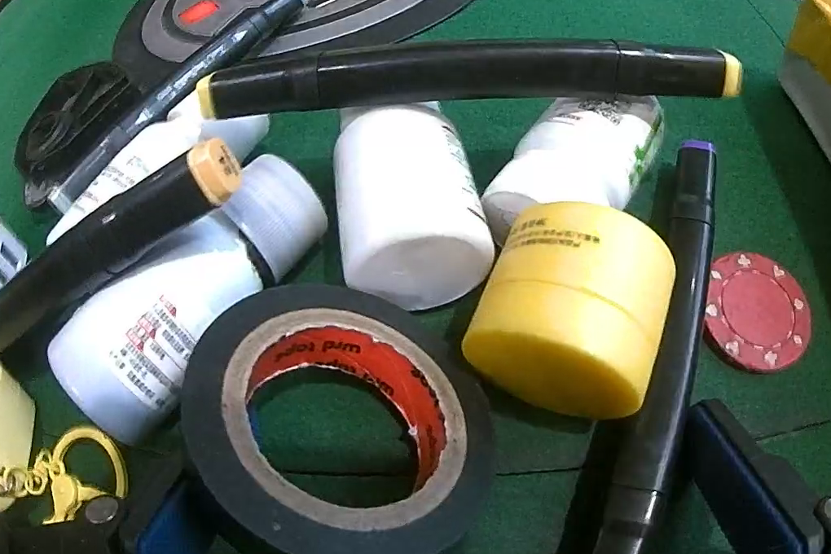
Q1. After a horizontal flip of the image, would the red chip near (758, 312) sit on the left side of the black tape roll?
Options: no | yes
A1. yes

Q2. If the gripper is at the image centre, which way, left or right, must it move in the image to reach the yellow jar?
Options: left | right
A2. right

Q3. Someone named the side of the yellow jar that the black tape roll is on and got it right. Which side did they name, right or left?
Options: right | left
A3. left

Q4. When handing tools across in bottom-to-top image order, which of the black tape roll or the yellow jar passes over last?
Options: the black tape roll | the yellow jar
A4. the yellow jar

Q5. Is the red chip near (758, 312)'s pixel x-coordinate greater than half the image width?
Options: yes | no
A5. yes

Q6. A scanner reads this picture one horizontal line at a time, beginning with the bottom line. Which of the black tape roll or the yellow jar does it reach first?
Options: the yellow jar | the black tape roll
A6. the black tape roll

